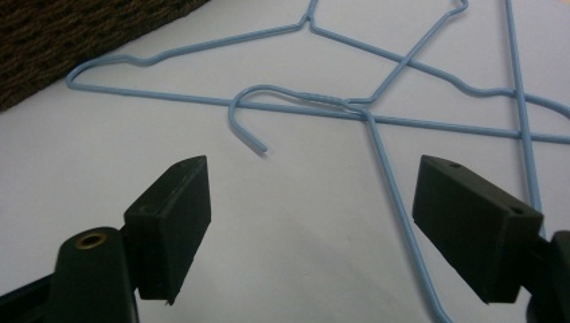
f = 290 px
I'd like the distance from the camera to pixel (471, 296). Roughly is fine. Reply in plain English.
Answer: 143 mm, roughly.
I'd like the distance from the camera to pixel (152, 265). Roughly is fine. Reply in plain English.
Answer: 67 mm, roughly.
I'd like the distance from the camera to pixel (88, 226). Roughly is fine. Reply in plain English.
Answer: 182 mm, roughly.
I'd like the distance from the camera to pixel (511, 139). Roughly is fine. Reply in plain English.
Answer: 190 mm, roughly.
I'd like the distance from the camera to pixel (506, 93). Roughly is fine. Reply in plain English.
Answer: 209 mm, roughly.
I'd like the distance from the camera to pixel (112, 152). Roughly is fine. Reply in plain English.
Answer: 211 mm, roughly.
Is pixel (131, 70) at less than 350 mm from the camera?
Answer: Yep
